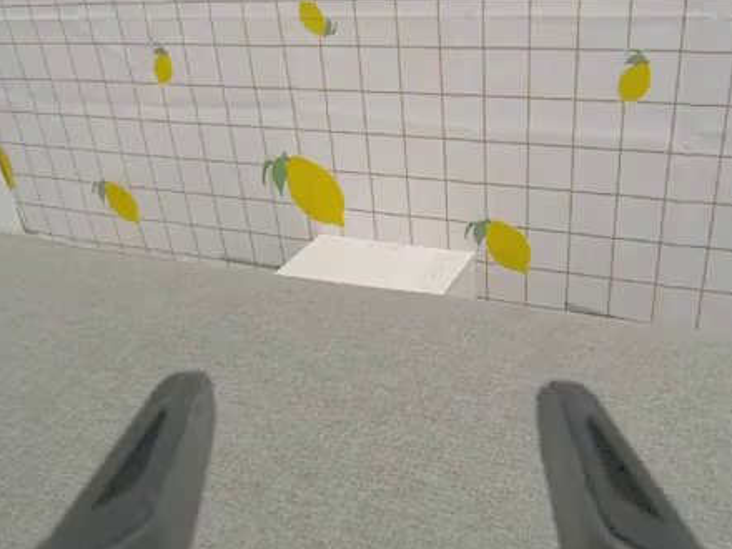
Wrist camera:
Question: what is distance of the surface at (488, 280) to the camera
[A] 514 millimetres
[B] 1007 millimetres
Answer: B

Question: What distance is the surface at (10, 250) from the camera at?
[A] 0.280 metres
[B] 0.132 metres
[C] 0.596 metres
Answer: C

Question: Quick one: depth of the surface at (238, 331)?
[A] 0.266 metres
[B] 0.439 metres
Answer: B

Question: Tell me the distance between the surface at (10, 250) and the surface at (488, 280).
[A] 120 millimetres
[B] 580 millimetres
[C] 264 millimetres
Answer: B

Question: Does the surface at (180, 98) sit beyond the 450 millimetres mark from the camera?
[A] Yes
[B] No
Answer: A

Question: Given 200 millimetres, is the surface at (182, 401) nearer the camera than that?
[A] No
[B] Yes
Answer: B

